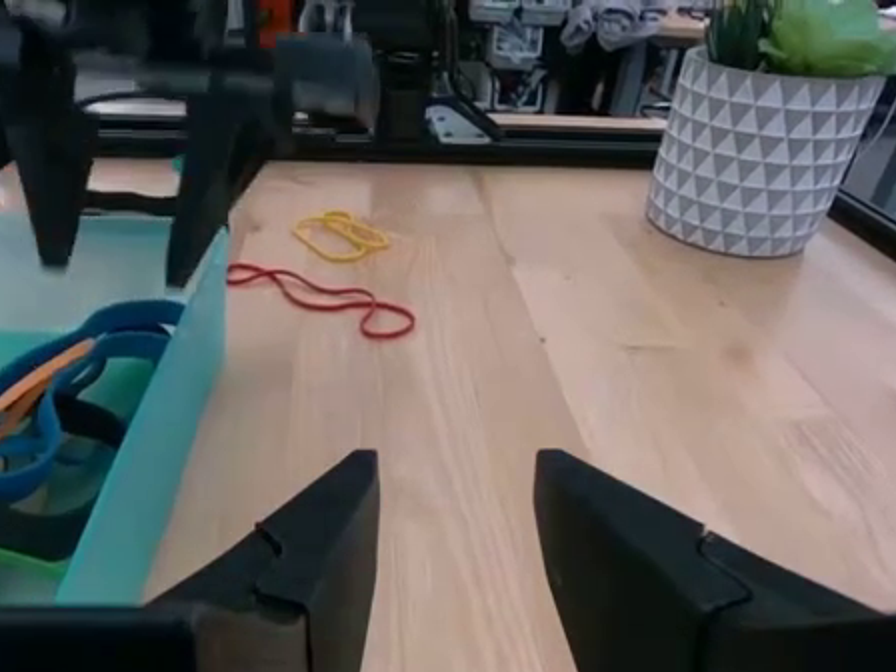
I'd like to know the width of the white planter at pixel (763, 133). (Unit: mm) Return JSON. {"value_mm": 123}
